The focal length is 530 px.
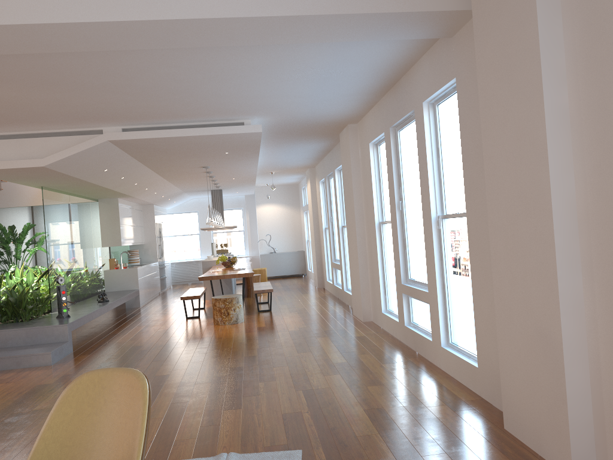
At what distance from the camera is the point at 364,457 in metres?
2.99

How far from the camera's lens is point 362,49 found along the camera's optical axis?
424 centimetres

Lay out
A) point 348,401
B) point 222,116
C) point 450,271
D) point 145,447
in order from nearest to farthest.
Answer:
point 145,447 < point 348,401 < point 450,271 < point 222,116

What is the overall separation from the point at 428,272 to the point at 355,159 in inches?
112

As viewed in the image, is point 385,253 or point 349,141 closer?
point 385,253

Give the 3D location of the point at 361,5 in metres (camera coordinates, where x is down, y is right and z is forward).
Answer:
(-1.41, 0.35, 3.32)

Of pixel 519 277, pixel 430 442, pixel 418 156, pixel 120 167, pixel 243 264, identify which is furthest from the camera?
pixel 243 264

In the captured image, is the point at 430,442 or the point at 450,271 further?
the point at 450,271

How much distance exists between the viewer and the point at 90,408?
2341mm

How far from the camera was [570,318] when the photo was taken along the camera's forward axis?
8.41ft

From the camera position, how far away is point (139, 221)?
12.8 meters

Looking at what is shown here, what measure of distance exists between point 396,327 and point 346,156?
2648 mm

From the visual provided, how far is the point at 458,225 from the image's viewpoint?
424 cm

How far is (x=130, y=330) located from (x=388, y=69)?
5570 millimetres

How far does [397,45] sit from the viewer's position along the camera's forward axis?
420cm

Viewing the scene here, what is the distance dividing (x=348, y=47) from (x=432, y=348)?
8.98 ft

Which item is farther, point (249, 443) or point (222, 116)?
point (222, 116)

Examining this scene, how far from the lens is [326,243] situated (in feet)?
37.2

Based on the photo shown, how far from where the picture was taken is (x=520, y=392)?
3.01 m

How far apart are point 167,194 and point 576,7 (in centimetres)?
1123

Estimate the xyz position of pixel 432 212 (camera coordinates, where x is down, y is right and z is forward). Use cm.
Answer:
(-15, 109, 461)

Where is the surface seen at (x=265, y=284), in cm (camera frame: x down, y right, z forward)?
(99, -75, 973)

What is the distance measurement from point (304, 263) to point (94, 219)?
655 centimetres
